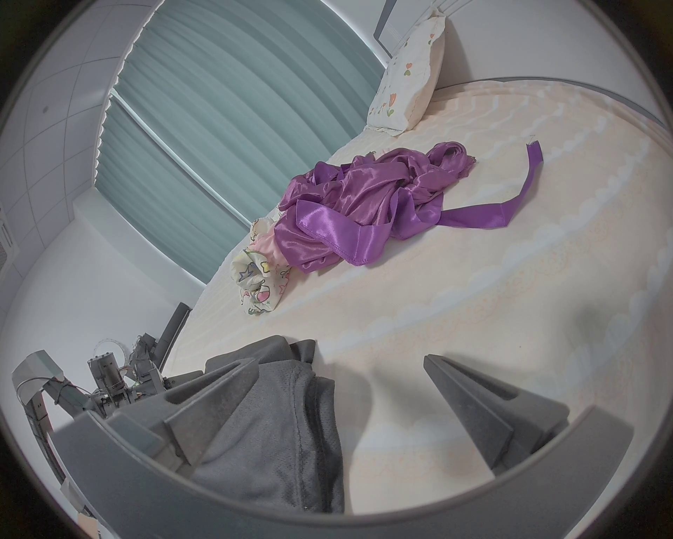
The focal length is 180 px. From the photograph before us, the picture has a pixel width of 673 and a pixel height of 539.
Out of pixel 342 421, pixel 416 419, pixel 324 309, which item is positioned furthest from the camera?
pixel 324 309

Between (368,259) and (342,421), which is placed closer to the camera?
(342,421)

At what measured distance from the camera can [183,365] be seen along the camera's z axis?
1.654 feet

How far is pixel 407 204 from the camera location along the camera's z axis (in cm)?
16.4

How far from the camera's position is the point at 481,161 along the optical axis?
0.530ft

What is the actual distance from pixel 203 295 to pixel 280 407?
4.805 feet

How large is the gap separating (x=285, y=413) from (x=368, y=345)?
0.077 m

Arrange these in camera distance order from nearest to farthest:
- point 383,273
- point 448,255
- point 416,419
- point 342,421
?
point 416,419 < point 342,421 < point 448,255 < point 383,273

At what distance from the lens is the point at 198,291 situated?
2363 mm

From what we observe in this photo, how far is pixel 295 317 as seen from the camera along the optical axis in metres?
0.225

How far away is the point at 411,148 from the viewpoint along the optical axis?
31.2 cm

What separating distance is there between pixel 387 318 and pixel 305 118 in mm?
1545

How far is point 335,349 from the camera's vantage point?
0.153m

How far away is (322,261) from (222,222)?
2.010 m

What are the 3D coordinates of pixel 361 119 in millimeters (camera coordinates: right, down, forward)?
(190, -1122, 1107)

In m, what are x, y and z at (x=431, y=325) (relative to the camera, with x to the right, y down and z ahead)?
(0.064, 0.037, 0.111)

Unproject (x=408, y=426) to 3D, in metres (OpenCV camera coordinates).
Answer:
(0.041, 0.089, 0.079)

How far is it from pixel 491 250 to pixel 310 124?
1.529 meters

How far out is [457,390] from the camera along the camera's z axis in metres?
0.058

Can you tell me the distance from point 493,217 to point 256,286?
291 millimetres

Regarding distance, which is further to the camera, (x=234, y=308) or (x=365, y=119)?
(x=365, y=119)

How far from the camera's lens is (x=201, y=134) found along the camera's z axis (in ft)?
3.671

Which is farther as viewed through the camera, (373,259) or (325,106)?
(325,106)
